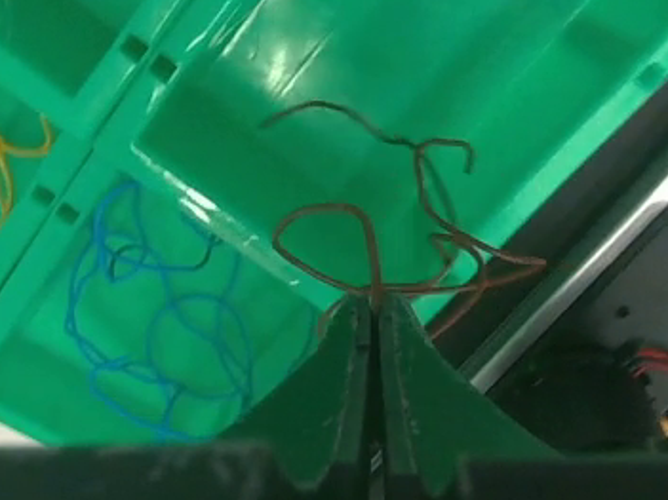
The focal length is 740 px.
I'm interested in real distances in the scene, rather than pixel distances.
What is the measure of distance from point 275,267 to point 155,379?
0.155 meters

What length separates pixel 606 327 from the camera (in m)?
0.340

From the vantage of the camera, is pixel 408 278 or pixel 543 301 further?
pixel 543 301

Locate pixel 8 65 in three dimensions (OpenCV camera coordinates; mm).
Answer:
(-94, -54, 218)

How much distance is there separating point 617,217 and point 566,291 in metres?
0.041

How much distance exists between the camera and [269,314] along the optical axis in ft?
1.136

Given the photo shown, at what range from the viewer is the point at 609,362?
13.07 inches

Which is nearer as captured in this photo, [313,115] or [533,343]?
[313,115]

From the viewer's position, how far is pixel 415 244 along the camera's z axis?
10.90 inches

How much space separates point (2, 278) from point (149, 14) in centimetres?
11.1

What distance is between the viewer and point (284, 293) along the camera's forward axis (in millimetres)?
341

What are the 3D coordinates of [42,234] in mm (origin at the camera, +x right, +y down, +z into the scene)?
(-96, -5, 251)

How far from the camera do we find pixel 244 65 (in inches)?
11.50

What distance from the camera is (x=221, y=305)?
348 millimetres

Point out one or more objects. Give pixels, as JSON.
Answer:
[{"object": "dark wire", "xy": [326, 211]}]

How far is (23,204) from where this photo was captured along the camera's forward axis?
248 millimetres

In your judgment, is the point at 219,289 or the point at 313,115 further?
the point at 219,289
